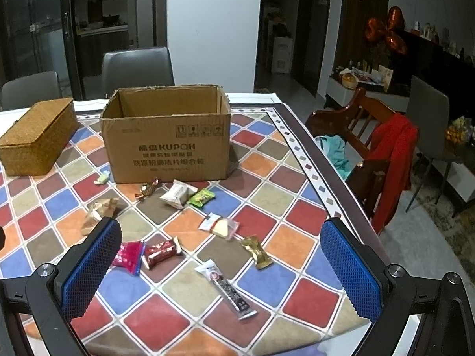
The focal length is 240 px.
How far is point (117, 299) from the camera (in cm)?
26.7
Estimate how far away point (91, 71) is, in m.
3.298
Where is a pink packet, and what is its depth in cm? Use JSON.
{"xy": [128, 254], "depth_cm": 31.2}
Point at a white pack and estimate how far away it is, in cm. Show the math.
Location: (177, 193)
Edges: (169, 205), (187, 183)
Apparent size = sqrt((187 - 169)**2 + (205 - 183)**2) = 28 px
True size ~ 5.2 cm
Depth = focal length * true size / apparent size = 240 * 5.2 / 28 = 44.6 cm
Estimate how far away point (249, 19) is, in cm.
141.7
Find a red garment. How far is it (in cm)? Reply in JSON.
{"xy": [390, 150], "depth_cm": 64.3}
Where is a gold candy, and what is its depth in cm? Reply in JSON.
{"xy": [256, 251], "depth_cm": 33.9}
